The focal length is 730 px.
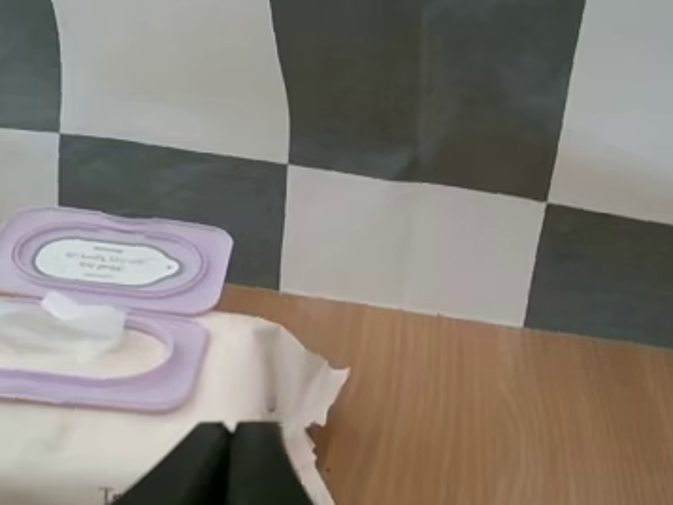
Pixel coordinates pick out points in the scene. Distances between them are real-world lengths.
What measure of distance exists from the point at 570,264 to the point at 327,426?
180mm

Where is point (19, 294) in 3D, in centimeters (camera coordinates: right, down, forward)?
(-13.7, 1.8, 31.2)

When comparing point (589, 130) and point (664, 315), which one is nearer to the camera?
point (589, 130)

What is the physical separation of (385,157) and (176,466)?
350 mm

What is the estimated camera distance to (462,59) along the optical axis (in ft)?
1.245

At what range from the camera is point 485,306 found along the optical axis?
1.520 feet

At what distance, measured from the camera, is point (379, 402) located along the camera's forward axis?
1.275 feet

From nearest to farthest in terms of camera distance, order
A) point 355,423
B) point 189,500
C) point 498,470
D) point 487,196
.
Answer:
point 189,500 → point 498,470 → point 355,423 → point 487,196

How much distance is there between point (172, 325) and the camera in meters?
0.298

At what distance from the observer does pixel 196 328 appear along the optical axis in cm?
29.9

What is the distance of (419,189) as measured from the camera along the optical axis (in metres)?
0.439

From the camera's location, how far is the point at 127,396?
254 mm

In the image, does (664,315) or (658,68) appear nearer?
(658,68)

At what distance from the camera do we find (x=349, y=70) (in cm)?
40.0

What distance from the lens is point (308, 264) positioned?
1.558ft

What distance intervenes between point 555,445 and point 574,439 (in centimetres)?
1.3

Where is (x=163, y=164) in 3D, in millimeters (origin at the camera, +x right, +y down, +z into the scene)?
(-113, -57, 472)

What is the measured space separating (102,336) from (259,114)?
201 millimetres

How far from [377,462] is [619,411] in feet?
0.463

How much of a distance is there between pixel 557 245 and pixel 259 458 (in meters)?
0.365

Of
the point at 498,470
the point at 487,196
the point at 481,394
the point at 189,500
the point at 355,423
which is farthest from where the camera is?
the point at 487,196

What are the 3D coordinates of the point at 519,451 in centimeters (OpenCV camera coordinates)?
(9.0, 9.8, 36.2)
